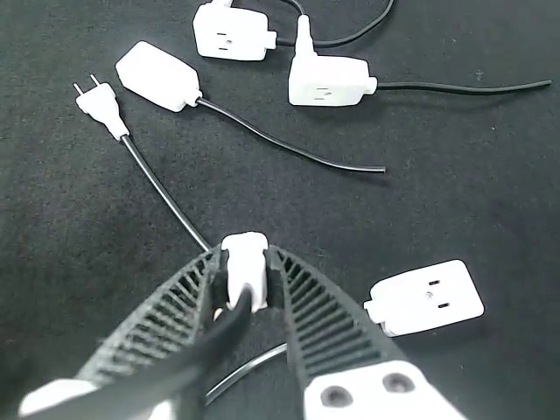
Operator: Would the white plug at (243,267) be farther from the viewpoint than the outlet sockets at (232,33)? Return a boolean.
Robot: false
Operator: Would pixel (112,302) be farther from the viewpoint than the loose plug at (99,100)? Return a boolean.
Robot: false
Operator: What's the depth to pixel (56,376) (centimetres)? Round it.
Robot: From the viewpoint of this photo, pixel (56,376) is 20 centimetres away.
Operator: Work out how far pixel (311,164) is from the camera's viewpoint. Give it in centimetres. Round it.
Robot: Looking through the camera, pixel (311,164) is about 26 centimetres away.
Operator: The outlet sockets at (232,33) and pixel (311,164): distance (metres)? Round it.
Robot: Pixel (311,164) lies at a distance from the outlet sockets at (232,33) of about 0.11 metres.
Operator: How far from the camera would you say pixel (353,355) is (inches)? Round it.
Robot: Measured from the camera, pixel (353,355) is 3 inches away.
